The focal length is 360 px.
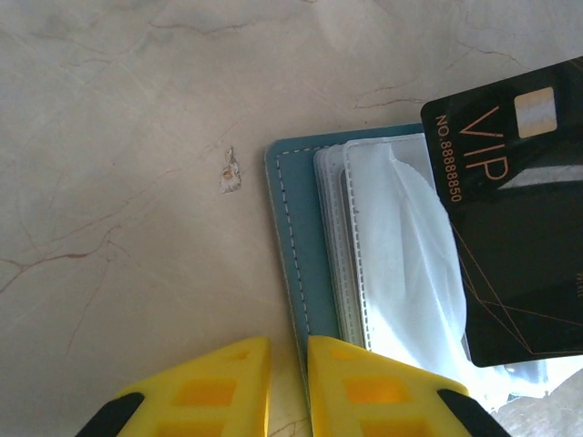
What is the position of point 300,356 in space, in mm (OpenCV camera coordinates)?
(4, 37, 98)

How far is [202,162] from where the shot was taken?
0.088 m

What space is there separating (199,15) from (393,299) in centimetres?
8.7

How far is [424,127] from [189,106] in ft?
0.204

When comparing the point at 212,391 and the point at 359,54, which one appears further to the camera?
the point at 359,54

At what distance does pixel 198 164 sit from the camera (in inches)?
3.44

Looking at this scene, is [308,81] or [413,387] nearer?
[413,387]

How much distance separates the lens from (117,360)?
80 mm

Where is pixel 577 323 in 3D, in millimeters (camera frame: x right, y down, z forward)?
(77, 27, 93)

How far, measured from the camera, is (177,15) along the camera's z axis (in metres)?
0.085

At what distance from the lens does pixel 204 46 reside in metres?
0.088

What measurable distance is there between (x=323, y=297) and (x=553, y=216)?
63 mm

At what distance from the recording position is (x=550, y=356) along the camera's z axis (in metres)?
0.097

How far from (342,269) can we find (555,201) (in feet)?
0.188

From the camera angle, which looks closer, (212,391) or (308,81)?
(212,391)

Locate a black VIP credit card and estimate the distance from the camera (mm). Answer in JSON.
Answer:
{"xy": [515, 210], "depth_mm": 94}

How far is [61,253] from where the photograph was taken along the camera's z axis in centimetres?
7.6

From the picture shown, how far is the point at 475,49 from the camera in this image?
0.127 metres

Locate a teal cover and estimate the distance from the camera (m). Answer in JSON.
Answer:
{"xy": [293, 228], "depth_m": 0.092}
